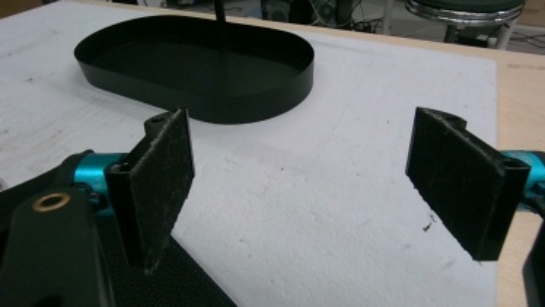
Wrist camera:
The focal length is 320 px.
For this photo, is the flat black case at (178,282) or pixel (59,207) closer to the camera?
pixel (59,207)

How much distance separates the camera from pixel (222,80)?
about 0.35m

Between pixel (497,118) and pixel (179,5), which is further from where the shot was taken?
pixel (179,5)

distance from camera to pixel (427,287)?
about 0.17m

